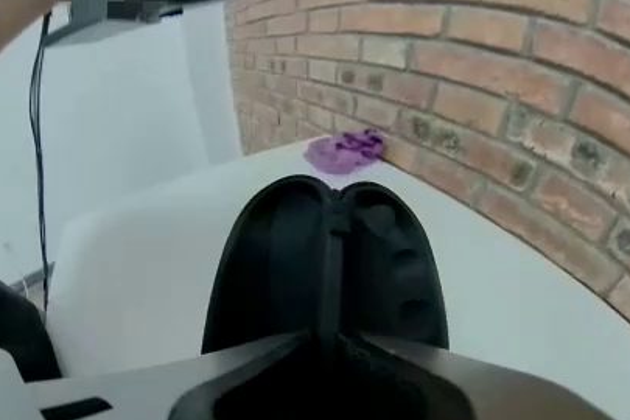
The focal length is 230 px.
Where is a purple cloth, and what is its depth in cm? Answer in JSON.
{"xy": [339, 154], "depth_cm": 42.5}
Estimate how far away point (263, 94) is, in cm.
80.5
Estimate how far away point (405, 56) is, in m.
0.34
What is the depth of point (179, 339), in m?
0.19
